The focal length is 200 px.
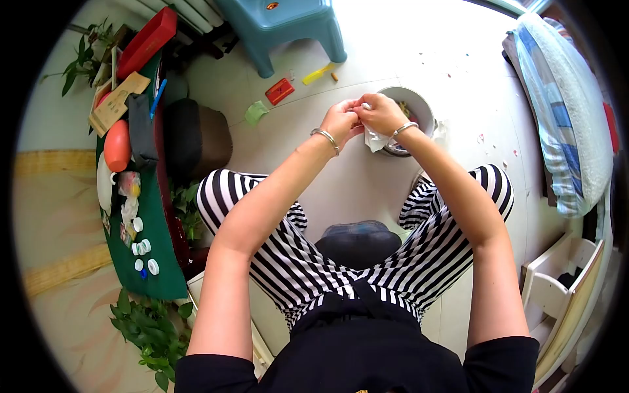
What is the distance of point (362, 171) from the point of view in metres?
0.706

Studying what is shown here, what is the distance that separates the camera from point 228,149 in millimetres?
734

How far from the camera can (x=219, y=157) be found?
2.214 feet

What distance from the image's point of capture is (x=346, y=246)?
52.2 centimetres

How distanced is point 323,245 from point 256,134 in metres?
0.496

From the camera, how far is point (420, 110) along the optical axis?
0.719m

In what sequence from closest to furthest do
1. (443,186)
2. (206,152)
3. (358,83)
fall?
1. (443,186)
2. (206,152)
3. (358,83)

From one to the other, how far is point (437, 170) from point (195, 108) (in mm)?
705

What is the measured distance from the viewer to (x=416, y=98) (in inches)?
29.11

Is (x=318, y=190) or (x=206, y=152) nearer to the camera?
(x=206, y=152)

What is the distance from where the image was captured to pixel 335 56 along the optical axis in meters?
0.626

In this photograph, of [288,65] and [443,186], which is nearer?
[443,186]

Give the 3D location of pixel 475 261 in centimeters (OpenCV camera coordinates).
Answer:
(23.7, 9.1, 23.0)

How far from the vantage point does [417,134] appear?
0.890 feet

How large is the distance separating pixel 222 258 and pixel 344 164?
0.560 m

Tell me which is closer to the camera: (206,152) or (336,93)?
(206,152)

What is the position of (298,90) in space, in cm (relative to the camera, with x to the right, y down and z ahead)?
(-8.6, -43.0, 69.4)

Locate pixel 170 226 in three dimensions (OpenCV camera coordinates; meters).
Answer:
(-0.342, 0.056, 0.363)

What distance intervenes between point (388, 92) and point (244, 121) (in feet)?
2.087

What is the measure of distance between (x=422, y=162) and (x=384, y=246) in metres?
0.285

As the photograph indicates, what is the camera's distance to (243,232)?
26.4 cm

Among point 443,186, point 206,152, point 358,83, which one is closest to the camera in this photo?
point 443,186

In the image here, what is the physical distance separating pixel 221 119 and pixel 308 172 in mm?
628
